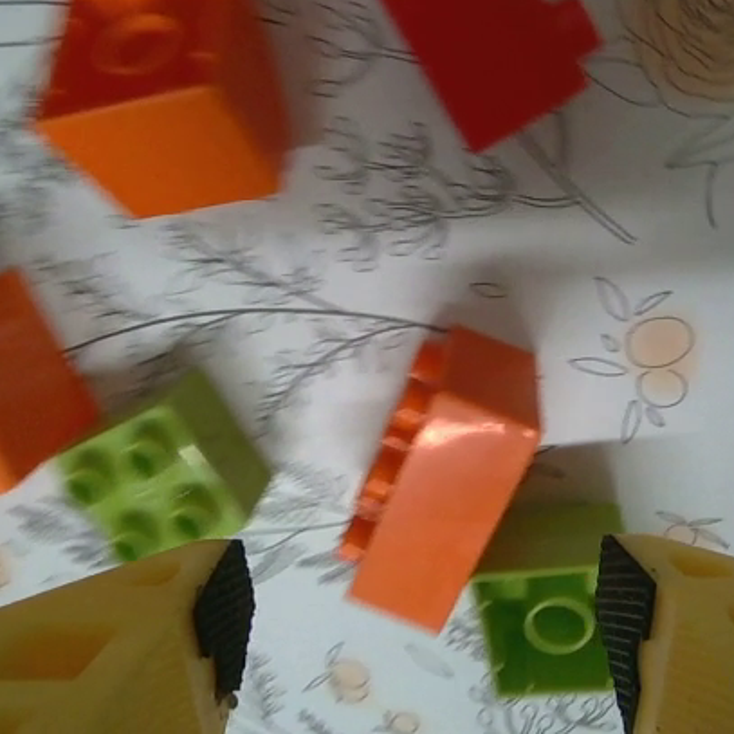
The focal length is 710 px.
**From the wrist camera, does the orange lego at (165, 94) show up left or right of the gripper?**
Left

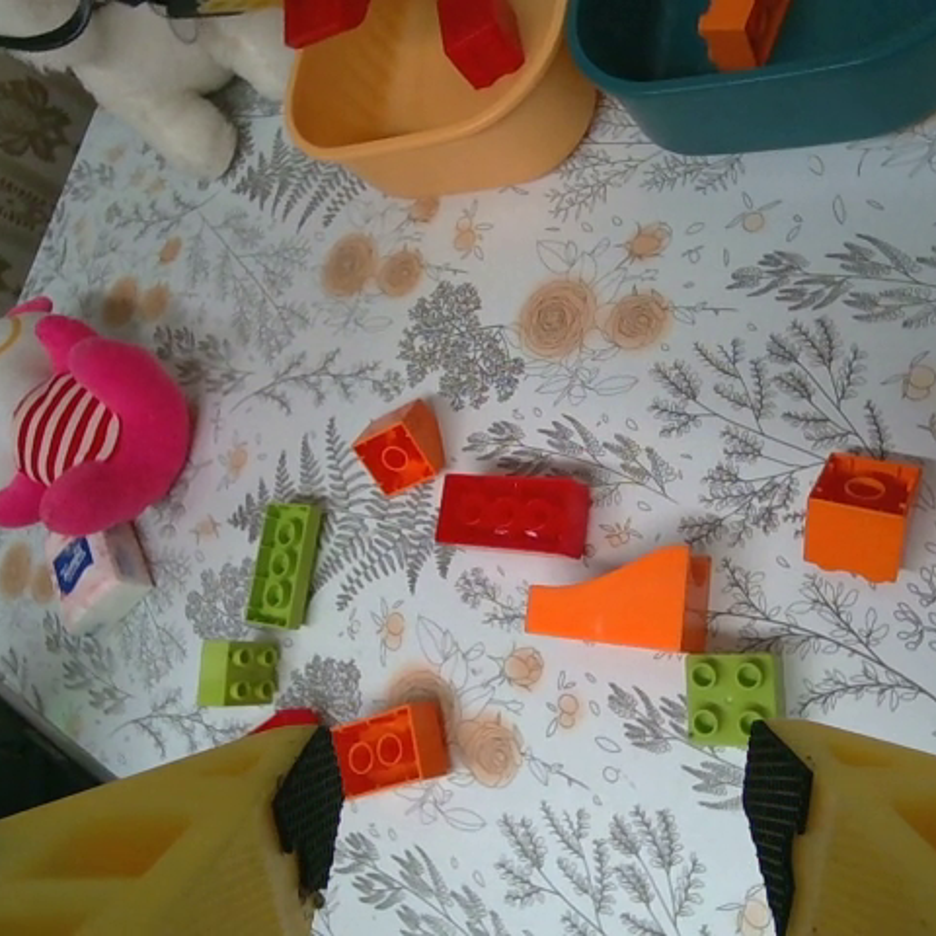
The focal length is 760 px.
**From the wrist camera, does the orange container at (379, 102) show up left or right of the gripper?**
Left

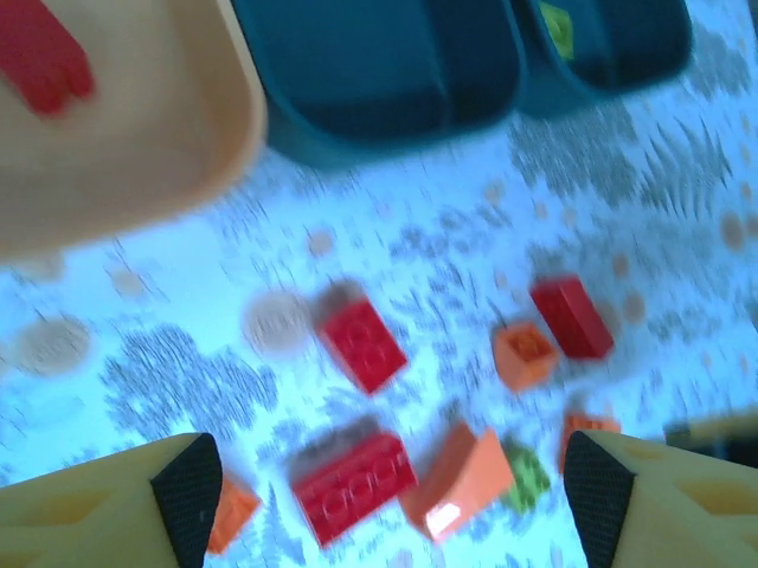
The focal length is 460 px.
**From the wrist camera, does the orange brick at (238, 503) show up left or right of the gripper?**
Left

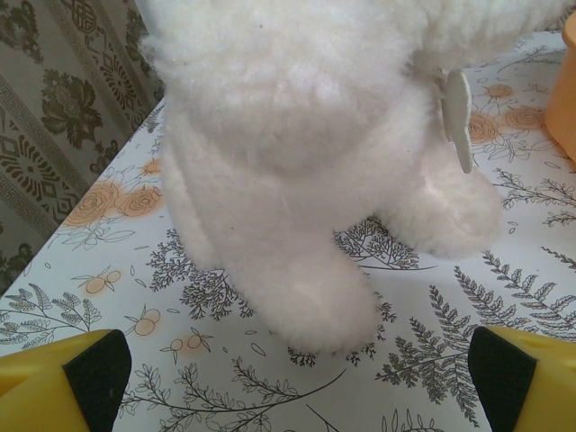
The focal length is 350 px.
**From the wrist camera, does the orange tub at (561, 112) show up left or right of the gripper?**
Right

